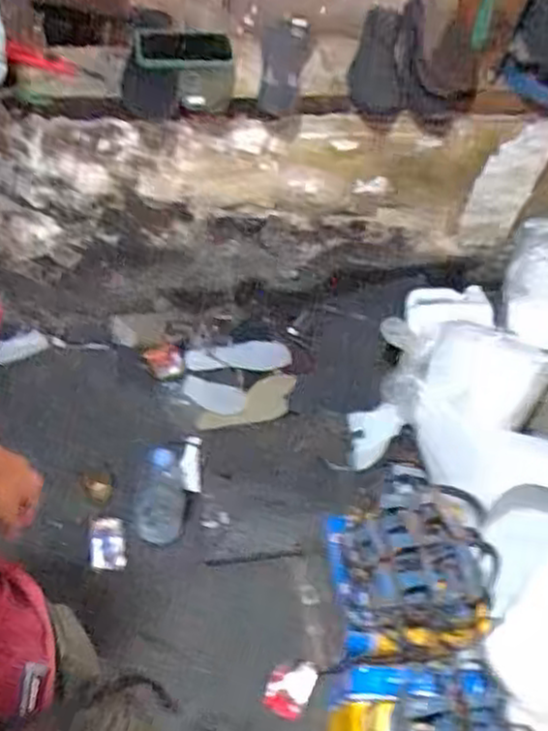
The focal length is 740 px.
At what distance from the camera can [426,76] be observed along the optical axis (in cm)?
133.9

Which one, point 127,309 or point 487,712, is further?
point 127,309

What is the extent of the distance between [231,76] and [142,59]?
0.151 m

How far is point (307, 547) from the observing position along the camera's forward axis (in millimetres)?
1460

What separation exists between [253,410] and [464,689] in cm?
78.9

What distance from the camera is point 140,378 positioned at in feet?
5.637

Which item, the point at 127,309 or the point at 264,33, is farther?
the point at 127,309

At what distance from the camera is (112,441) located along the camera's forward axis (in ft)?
5.222

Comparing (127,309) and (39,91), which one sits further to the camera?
(127,309)

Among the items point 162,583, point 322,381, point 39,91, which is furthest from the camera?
point 322,381

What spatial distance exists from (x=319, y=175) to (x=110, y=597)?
0.913 m

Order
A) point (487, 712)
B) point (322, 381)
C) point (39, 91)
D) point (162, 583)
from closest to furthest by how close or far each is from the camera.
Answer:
point (487, 712), point (39, 91), point (162, 583), point (322, 381)

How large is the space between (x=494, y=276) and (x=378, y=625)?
0.912 m

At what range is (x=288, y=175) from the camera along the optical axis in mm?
1472

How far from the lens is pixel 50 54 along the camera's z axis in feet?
4.192

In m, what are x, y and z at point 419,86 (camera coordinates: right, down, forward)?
(0.256, -0.487, 1.352)

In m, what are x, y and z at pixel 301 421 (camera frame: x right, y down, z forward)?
(0.062, 0.129, 1.673)

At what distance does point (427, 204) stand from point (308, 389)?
1.554 feet

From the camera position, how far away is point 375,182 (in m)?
1.498

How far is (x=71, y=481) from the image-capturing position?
1.504m

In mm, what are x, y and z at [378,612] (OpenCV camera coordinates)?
(168, 400, 1173)

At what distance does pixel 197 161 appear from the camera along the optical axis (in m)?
1.422

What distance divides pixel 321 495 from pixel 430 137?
0.724 metres
